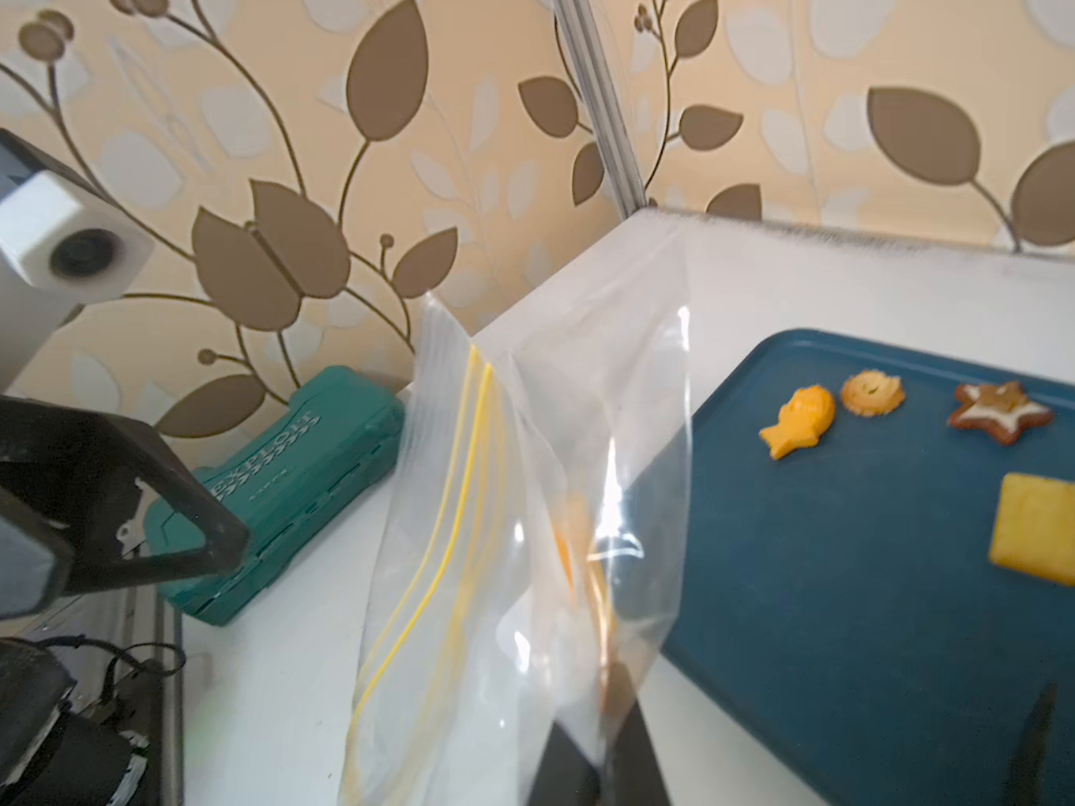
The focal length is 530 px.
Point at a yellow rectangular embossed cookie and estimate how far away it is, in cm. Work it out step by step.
Position in the image: (1038, 547)
Opposite edges: (1035, 576), (1052, 479)
Size in pixels = √((1052 - 1035)² + (576 - 479)²) = 98 px
Actual size ≈ 5.3 cm
Depth = focal length × actual size / size in pixels = 530 × 5.3 / 98 = 28.7 cm
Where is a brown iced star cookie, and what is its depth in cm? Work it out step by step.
Position in the image: (1001, 412)
Opposite edges: (993, 438), (1012, 381)
Size in pixels = √((1012 - 993)² + (438 - 381)²) = 60 px
Actual size ≈ 3.8 cm
Depth = focal length × actual size / size in pixels = 530 × 3.8 / 60 = 33.6 cm
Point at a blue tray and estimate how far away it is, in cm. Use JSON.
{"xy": [880, 652], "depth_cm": 26.3}
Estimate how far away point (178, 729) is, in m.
0.407
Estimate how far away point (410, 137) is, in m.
0.643
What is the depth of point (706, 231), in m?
0.661
